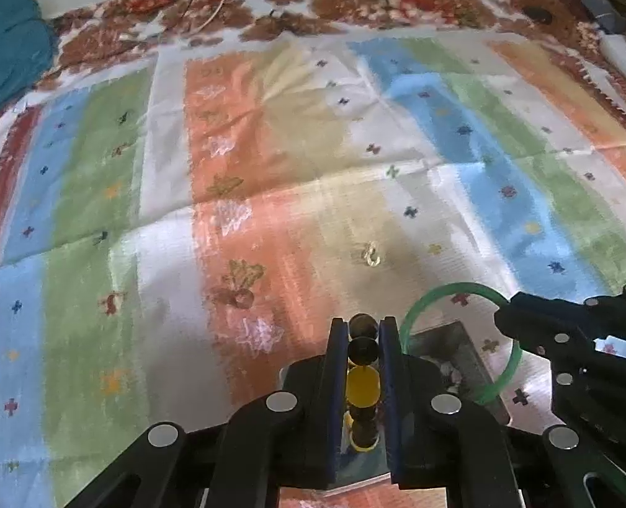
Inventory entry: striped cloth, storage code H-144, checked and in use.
Question: How much distance separates the camera from the spot at pixel (124, 410)? Give it in centimeters. Number only.
Answer: 27.6

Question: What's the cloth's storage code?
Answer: The cloth's storage code is H-144.

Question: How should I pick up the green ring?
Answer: Grip it gently by its rim so that it doesn't bend.

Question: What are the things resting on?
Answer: A striped, patterned cloth.

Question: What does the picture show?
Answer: A black gripper reaches over a colourful striped cloth, with a green ring and a clear container near its jaws.

